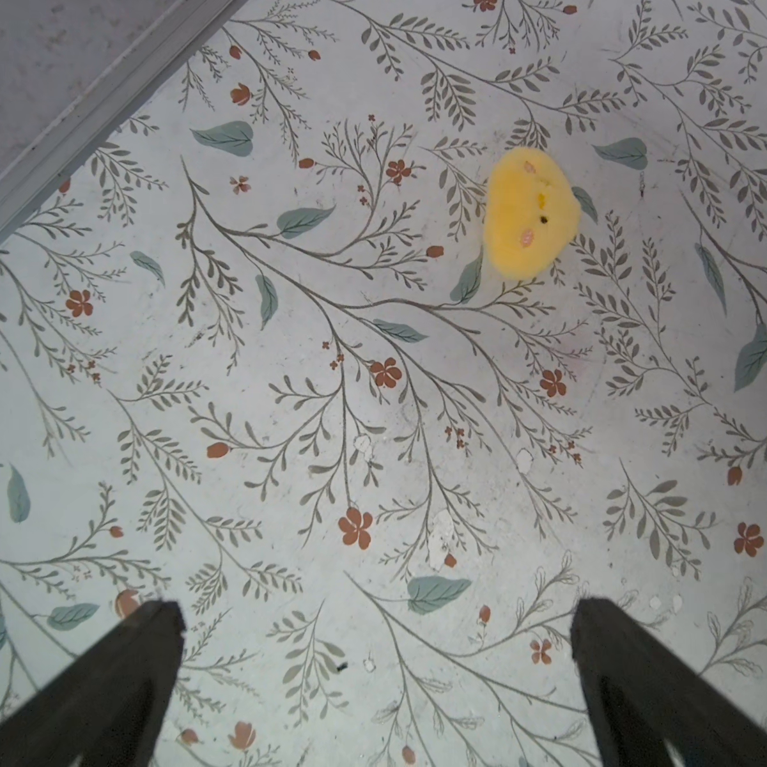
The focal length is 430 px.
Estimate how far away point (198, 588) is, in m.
0.209
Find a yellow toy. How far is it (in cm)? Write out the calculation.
Position in the image: (530, 201)
Edges: (486, 210), (578, 218)
Size in the image = sqrt((578 - 486)**2 + (218 - 210)**2) = 92 px
True size ~ 4.7 cm
Depth = focal length * true size / size in the image = 430 * 4.7 / 92 = 22.0 cm
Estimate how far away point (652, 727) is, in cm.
6.8
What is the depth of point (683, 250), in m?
0.238
